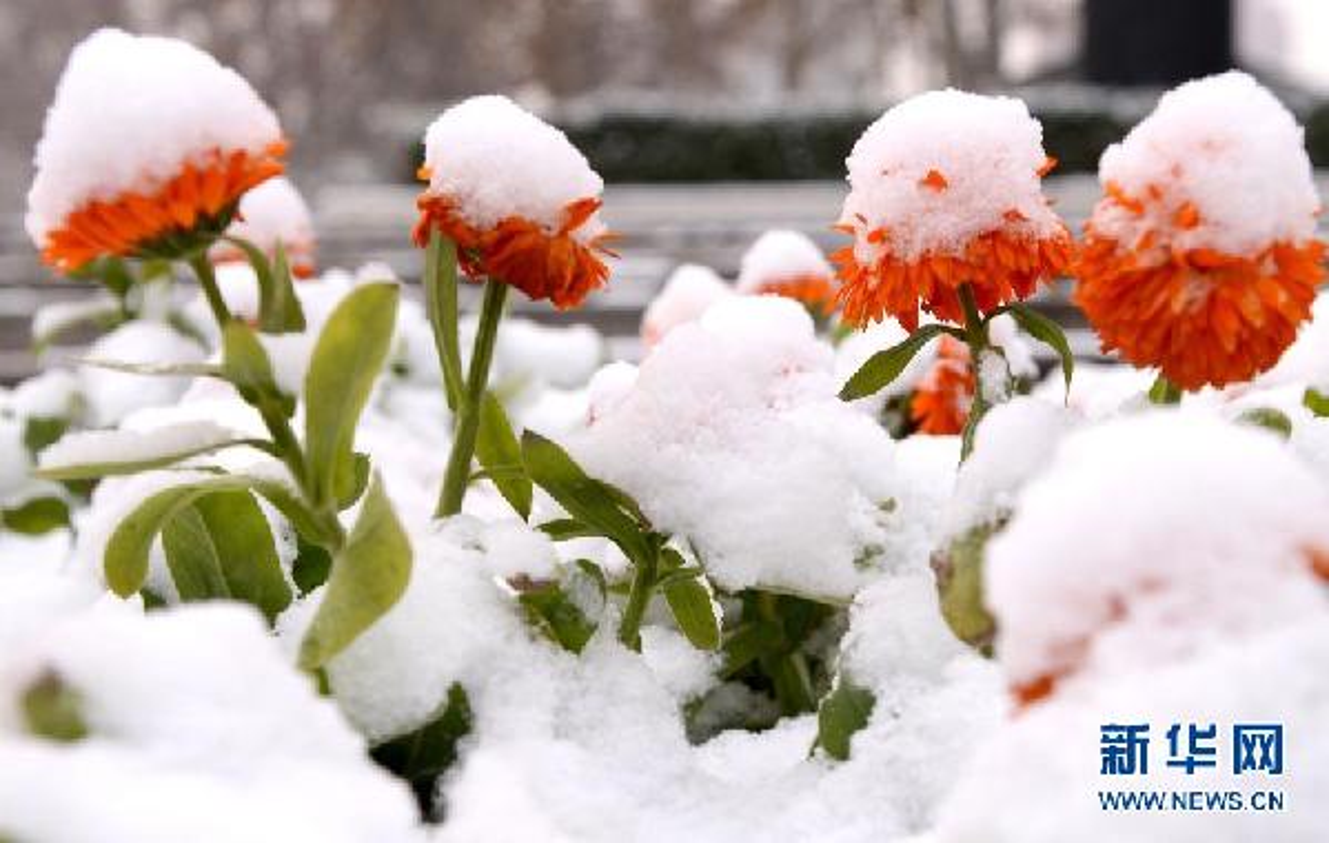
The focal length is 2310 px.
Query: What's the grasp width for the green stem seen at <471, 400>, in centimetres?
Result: 0.6cm
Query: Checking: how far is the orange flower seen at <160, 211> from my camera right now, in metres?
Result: 0.531m
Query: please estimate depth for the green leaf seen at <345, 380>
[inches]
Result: 20.9in
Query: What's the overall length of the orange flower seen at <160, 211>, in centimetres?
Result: 6.1cm
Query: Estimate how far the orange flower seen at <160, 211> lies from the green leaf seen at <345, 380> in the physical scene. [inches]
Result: 2.3in
